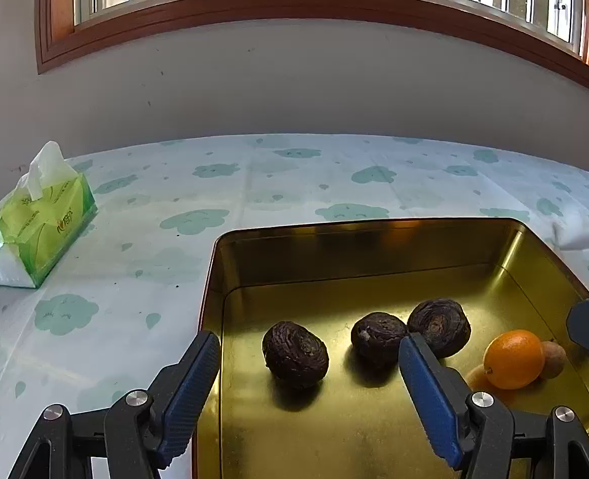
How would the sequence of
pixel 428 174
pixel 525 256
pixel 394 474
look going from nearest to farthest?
1. pixel 394 474
2. pixel 525 256
3. pixel 428 174

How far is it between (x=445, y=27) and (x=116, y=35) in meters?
0.681

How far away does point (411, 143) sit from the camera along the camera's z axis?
1.633ft

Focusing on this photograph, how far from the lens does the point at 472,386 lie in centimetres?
14.6

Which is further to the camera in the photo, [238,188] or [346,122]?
[346,122]

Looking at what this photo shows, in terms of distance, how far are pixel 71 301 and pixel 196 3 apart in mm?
571

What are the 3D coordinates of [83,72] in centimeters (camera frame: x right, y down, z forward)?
(-49.3, -39.1, 52.1)

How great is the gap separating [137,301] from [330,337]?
0.142 m

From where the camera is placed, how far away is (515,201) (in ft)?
1.073

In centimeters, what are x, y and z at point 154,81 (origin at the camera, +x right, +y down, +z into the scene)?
(-29.9, -33.7, 55.2)

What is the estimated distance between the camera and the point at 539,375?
0.134 metres

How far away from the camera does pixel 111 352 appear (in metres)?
0.169

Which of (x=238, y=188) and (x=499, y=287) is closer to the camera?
(x=499, y=287)

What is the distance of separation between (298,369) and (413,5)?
64.6 cm

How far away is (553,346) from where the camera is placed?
0.136 m

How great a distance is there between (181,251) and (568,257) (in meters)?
0.395

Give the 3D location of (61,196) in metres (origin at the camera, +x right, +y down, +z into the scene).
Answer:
(-0.240, -0.047, 0.253)

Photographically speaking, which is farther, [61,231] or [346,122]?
[346,122]

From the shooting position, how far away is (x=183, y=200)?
13.08 inches

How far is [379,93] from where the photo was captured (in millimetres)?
566

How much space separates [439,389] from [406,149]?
18.20 inches

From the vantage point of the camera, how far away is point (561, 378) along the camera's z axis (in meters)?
0.136

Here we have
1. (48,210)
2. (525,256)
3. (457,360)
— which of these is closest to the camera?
(457,360)
